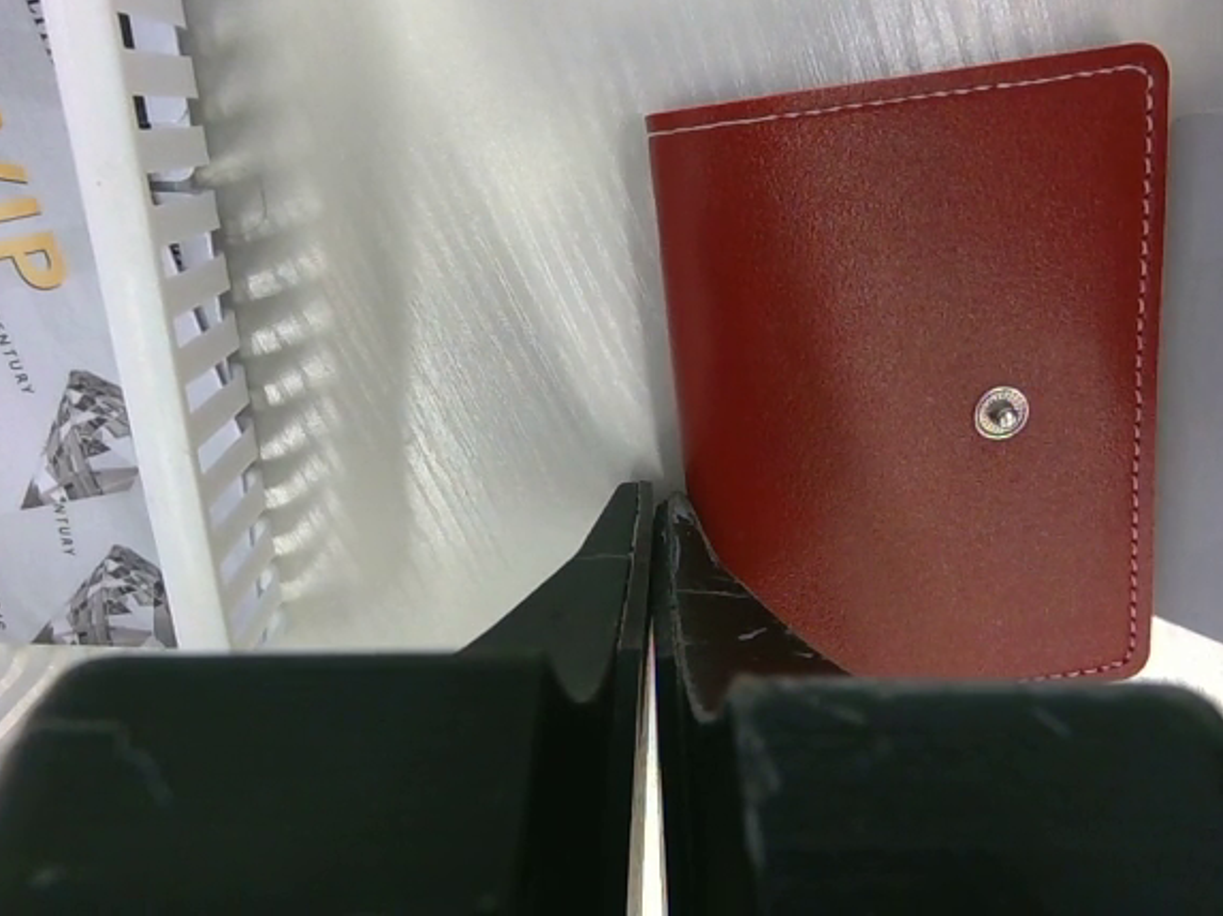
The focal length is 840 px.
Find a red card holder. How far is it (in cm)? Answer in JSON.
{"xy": [912, 263], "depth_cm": 12.1}
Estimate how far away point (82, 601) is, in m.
0.152
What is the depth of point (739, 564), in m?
0.137
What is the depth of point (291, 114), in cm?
12.8
